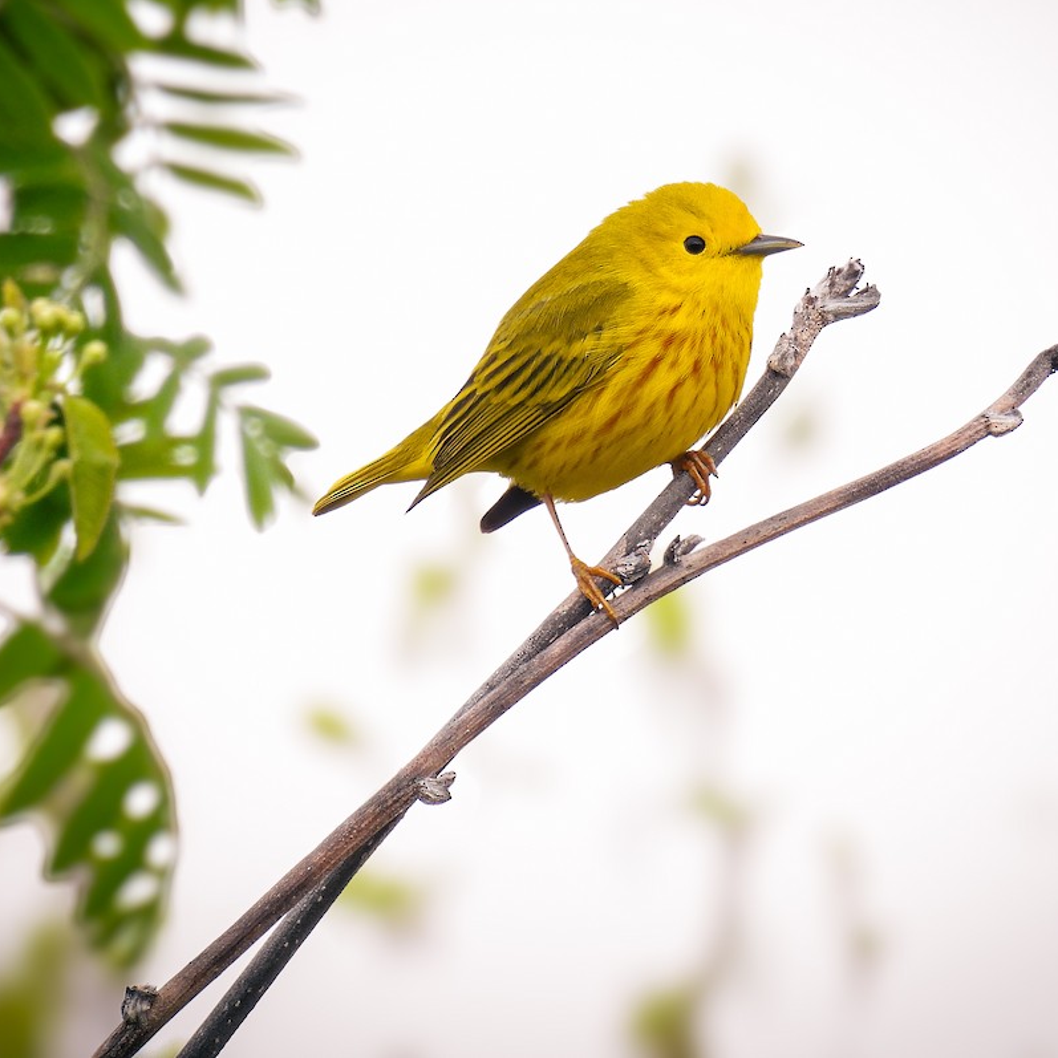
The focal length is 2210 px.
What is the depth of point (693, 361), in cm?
67.1
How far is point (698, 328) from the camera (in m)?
0.678
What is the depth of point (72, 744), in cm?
51.4
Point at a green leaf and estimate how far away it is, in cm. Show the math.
Location: (81, 779)
Edges: (17, 627), (149, 939)
Size in the image = √((149 - 17)² + (939 - 627)²) = 339 px
Physical size ≈ 7.8 cm
Depth = focal length · physical size / size in the image = 2210 · 7.8 / 339 = 50.8 cm
